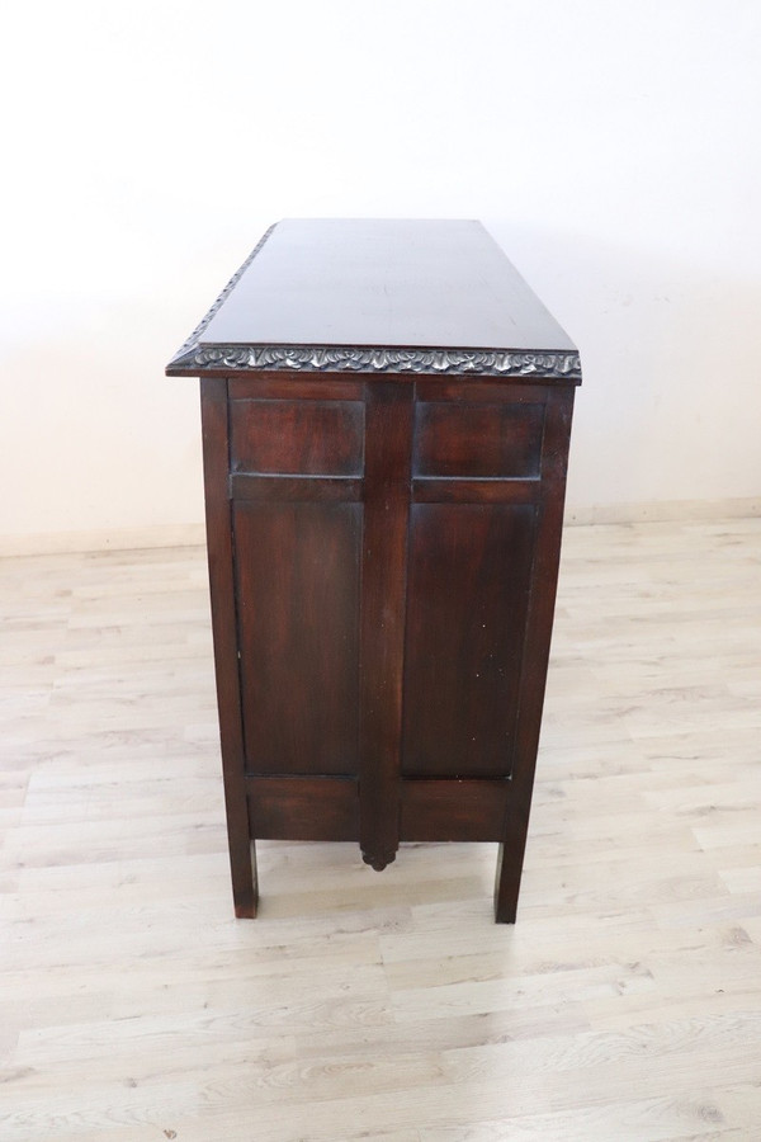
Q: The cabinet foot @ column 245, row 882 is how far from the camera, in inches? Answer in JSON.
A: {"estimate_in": 101.6}
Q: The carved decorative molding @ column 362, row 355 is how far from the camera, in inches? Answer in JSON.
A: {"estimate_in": 83.4}
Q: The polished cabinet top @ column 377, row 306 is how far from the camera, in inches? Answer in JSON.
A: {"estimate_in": 92.5}
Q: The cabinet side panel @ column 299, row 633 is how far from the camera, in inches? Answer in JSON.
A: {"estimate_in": 92.7}
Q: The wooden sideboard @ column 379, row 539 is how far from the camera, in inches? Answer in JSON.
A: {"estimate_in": 88.9}
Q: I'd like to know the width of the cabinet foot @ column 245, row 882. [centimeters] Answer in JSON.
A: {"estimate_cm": 4.6}
